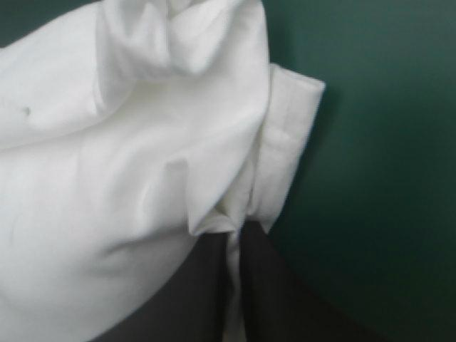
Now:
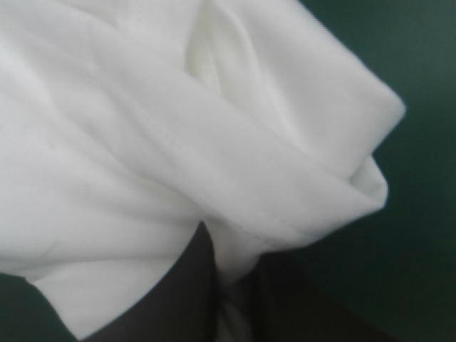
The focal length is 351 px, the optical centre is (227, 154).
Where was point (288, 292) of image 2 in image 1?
on the gripper
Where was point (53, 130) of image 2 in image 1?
out of view
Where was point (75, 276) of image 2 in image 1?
out of view
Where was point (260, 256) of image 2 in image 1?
on the gripper
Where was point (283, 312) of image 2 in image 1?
on the gripper
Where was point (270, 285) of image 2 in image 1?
on the gripper
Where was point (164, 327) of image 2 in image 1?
on the gripper
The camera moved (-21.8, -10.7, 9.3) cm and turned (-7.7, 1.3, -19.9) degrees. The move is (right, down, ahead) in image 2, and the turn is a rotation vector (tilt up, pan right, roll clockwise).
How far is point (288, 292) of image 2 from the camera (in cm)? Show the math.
In image 1: it moves with the camera, so can't triangulate
Estimated depth ≈ 7.7 cm
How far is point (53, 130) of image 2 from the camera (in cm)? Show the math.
In image 1: out of view, so can't triangulate
Estimated depth ≈ 12.7 cm
